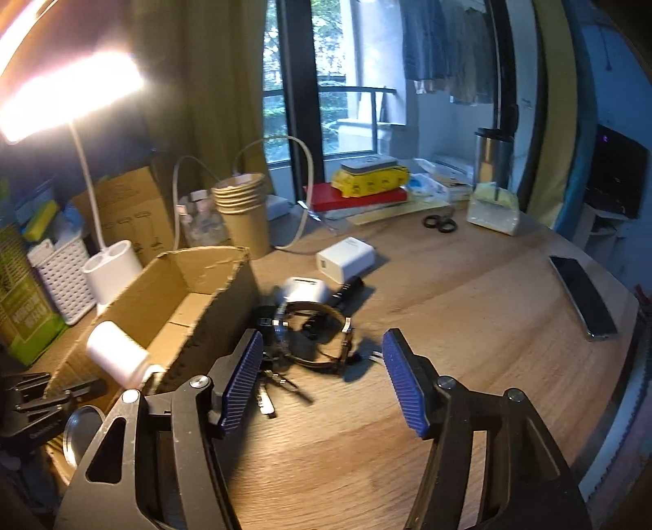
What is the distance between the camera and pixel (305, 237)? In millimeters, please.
Approximately 397 mm

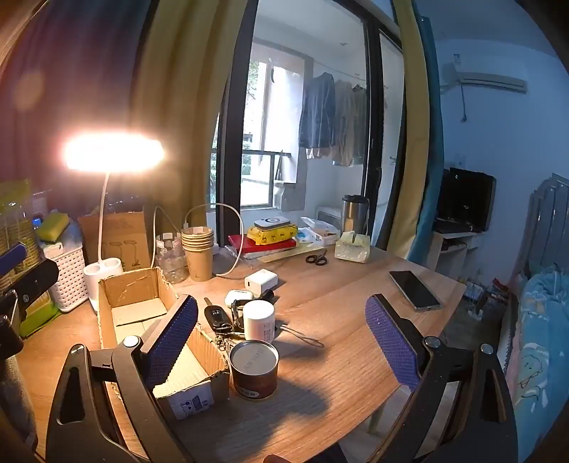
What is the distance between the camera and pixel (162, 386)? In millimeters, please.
Approximately 196 mm

